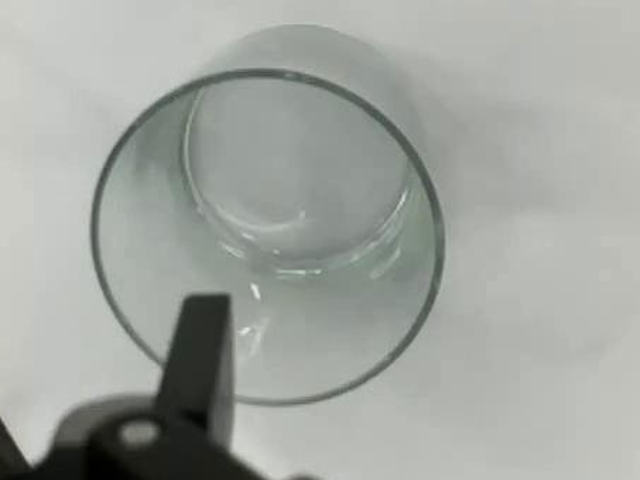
> What is the distance between the camera and pixel (27, 244) (centimeters)?
Around 33.0 cm
> If you stretched a string from pixel (318, 12) straight to pixel (605, 91), how long would it be (centimeters)?
Around 8.8 cm
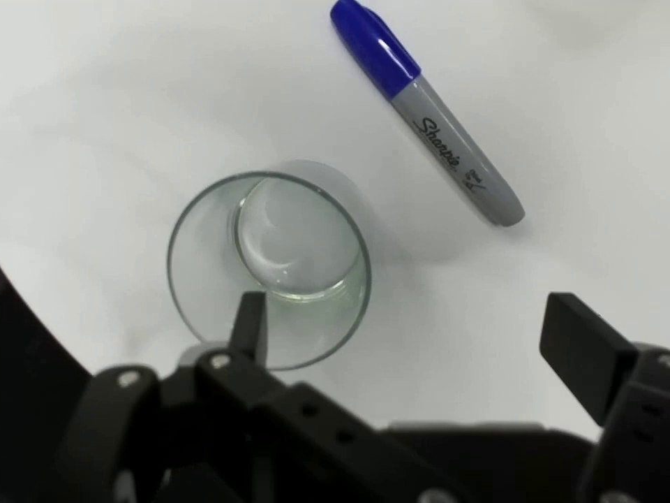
> What is the distance between the camera and pixel (325, 208) (centimeters)?
Around 27.7 cm
> If you stretched a string from pixel (325, 208) straight to the blue-capped grey marker at pixel (428, 116), how long would it be (centimeters)?
Around 7.1 cm
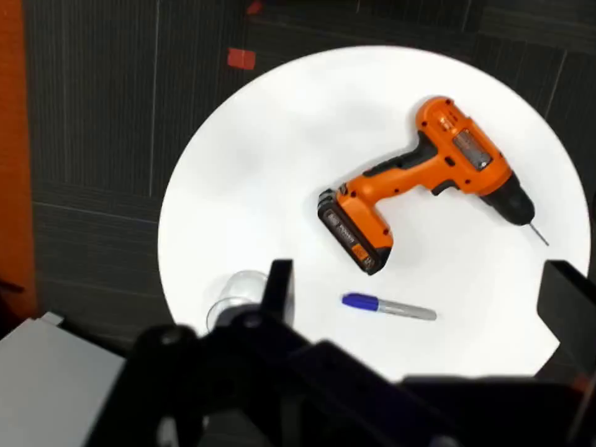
> What is the distance between the camera and pixel (382, 118) (centimeters)?
Around 55.1 cm
> If you stretched a string from pixel (10, 30) straight to pixel (207, 32), how long would it be (centimeters)?
Around 51.4 cm
